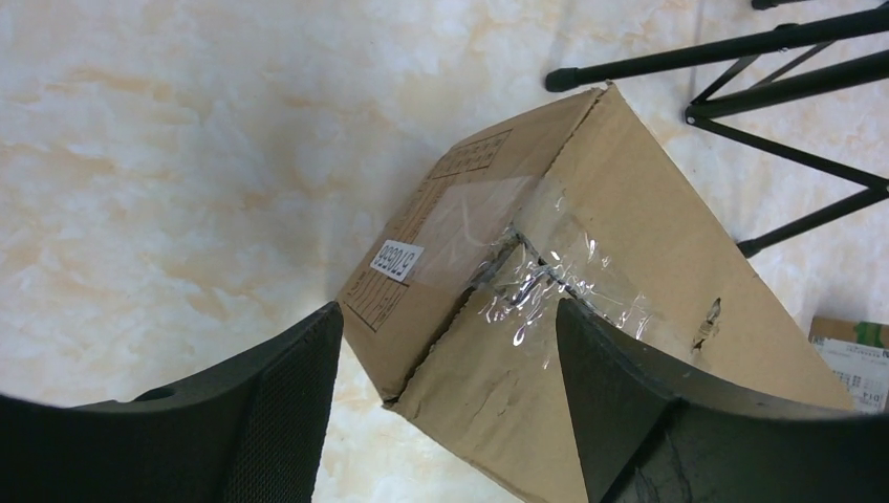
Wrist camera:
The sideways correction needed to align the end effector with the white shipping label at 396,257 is 1.1 in left.
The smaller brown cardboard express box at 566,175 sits 2.6 in from the gripper's fingertips.
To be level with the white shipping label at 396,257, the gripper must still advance 2.8 in.
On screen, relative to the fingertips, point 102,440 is lower.
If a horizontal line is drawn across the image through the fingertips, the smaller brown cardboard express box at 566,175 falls above it.
